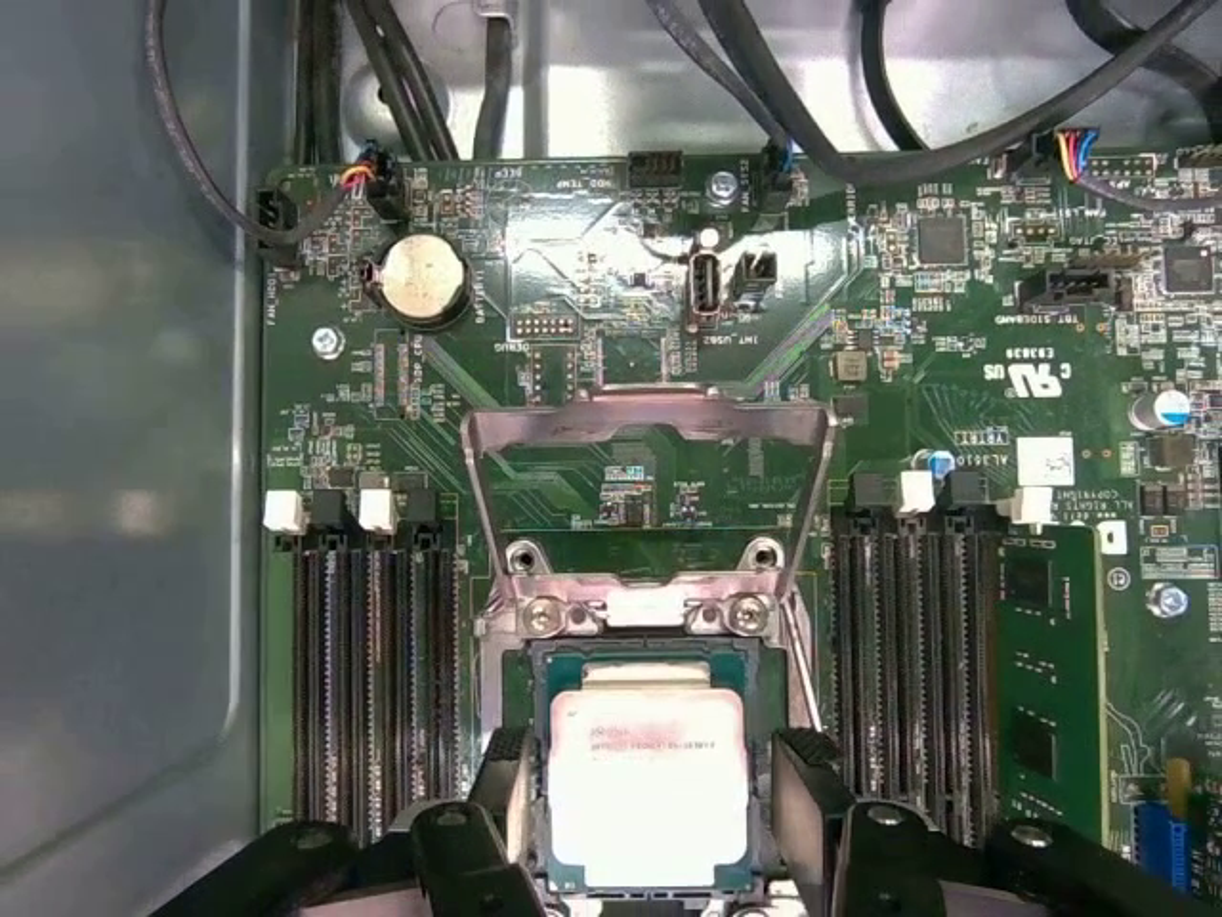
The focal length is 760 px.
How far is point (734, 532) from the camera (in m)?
0.176
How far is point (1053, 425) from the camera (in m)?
0.176
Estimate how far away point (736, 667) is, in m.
0.169
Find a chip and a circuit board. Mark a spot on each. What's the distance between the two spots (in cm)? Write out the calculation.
Chip: at (940, 234), depth: about 17.9 cm
Circuit board: at (990, 325), depth: about 17.8 cm
Offset in the image plane: about 2.5 cm
Depth offset = 17.9 - 17.8 = 0.1 cm
Distance = sqrt(offset in the image plane^2 + depth offset^2) = sqrt(2.5^2 + 0.1^2) = 2.5 cm
